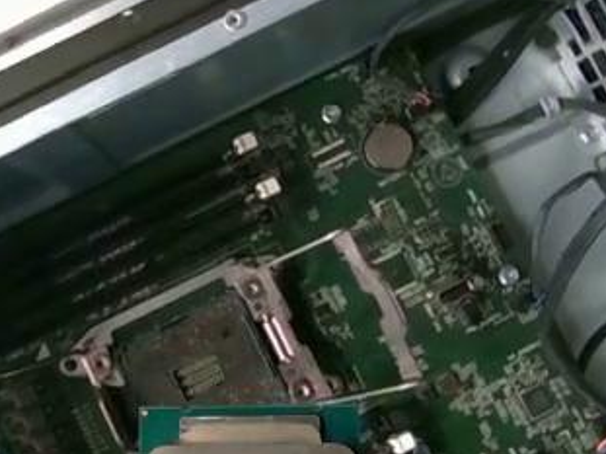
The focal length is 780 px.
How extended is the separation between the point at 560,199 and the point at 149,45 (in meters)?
0.233

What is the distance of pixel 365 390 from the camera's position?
33.0 centimetres

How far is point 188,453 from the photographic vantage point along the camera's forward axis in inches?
6.10

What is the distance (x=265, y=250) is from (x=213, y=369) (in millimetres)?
54

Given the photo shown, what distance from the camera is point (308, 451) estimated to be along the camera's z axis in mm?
158

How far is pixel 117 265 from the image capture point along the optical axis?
1.051 ft

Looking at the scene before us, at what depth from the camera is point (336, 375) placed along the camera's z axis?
32.8 centimetres

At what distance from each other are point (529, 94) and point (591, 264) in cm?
7.9

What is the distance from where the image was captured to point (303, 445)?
15.9cm

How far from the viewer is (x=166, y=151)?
0.325 metres

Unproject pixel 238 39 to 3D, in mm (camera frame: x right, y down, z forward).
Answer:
(-16, -45, 183)

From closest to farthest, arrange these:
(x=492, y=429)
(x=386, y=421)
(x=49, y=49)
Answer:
1. (x=49, y=49)
2. (x=386, y=421)
3. (x=492, y=429)

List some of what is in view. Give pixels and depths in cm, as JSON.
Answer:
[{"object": "cpu cover", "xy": [380, 314], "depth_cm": 33.1}]

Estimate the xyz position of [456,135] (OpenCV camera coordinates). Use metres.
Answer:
(0.064, -0.039, 0.339)

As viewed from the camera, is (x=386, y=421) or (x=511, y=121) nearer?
(x=386, y=421)

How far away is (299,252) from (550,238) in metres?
0.112

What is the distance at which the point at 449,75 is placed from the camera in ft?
1.164

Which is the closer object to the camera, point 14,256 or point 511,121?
point 14,256
